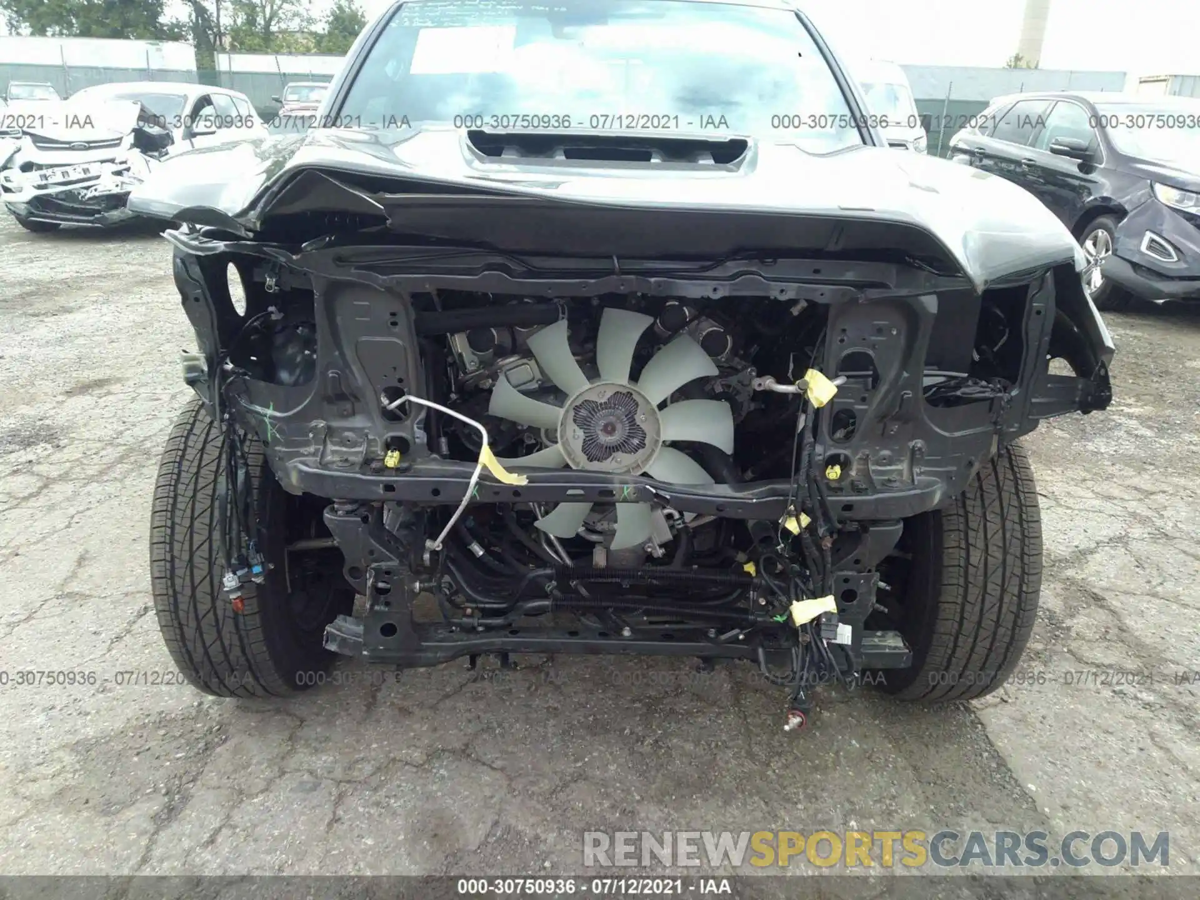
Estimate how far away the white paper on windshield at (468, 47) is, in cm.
270.3
